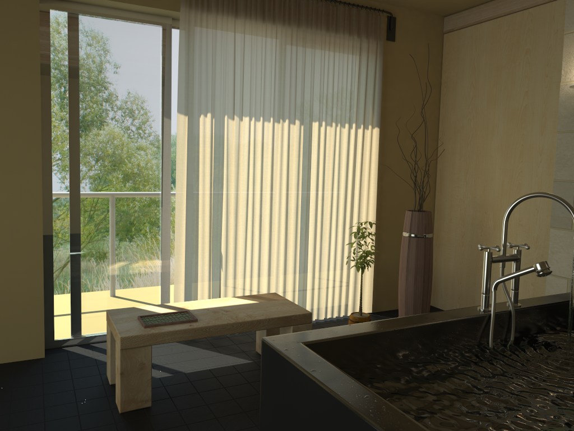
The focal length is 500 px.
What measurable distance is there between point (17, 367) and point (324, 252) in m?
2.30

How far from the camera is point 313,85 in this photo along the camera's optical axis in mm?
3897

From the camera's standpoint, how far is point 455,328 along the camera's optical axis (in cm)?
179

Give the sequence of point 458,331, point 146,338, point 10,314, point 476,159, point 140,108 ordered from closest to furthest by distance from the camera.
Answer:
point 458,331, point 146,338, point 10,314, point 140,108, point 476,159

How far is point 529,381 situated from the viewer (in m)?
1.54

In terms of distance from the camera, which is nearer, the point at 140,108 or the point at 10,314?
the point at 10,314

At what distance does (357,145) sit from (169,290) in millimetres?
1902

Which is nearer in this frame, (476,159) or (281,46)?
(281,46)

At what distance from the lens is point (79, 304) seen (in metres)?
3.46

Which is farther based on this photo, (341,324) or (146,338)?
(341,324)

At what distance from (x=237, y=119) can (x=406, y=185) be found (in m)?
1.72

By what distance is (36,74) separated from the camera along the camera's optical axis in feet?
10.0

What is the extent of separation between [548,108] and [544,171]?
454 millimetres

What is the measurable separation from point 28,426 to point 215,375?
40.4 inches

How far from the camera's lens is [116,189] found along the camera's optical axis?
3.50 metres

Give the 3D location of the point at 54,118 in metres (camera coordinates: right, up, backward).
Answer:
(-1.53, 0.59, -3.28)

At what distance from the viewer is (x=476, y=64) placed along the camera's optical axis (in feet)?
13.7

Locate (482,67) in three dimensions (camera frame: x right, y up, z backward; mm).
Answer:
(1623, 1164, -4128)

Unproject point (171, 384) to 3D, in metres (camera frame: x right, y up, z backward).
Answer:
(-0.67, -1.02, -2.88)

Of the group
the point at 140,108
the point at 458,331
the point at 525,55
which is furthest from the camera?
the point at 525,55

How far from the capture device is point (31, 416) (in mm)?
2483

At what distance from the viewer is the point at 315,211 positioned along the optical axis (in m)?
4.02

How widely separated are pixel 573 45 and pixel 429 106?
1499 millimetres
